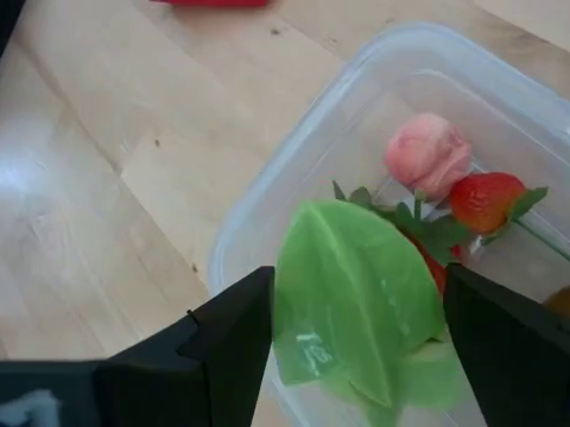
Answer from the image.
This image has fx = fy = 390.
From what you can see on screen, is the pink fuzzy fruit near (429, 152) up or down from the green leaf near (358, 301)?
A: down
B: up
B
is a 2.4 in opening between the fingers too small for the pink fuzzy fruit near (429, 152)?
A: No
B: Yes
A
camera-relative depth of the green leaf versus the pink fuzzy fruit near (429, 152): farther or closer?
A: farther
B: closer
B
